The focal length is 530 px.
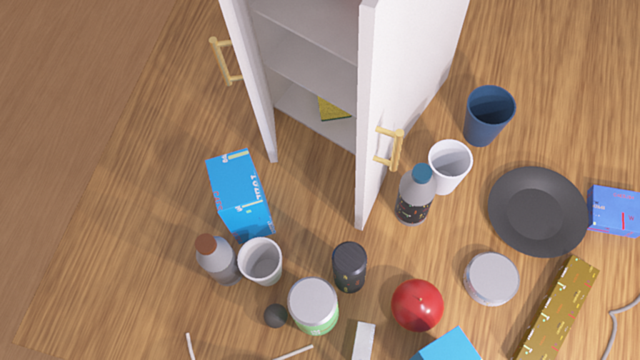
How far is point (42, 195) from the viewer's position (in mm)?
2006

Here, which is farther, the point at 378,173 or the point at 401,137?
the point at 378,173

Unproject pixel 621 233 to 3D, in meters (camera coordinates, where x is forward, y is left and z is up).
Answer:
(0.902, -0.512, -0.092)

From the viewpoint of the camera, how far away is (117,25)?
232.0 centimetres

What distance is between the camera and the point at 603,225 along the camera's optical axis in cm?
88.8

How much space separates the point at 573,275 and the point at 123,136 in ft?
2.781

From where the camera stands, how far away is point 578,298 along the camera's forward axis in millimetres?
833

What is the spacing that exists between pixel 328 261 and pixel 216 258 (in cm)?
21.4

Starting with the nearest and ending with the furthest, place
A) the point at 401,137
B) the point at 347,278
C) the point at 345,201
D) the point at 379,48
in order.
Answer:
the point at 379,48 → the point at 401,137 → the point at 347,278 → the point at 345,201

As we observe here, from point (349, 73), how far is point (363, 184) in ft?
0.794

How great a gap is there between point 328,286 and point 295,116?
0.378 m

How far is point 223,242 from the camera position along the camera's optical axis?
80.8cm

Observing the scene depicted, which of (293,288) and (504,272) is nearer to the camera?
(293,288)

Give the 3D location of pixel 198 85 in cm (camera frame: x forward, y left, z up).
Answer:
(108.1, 24.8, 19.3)

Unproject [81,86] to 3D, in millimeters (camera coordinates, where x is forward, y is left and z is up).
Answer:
(2199, 989, 390)

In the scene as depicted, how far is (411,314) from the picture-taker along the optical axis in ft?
2.644

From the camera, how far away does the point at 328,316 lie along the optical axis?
0.774 m

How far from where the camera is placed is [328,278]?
0.906m

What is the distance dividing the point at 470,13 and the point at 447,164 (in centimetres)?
37.3

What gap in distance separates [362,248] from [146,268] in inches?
15.66

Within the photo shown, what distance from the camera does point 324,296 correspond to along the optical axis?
2.575 feet

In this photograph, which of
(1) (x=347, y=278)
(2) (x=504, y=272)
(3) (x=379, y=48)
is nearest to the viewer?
(3) (x=379, y=48)
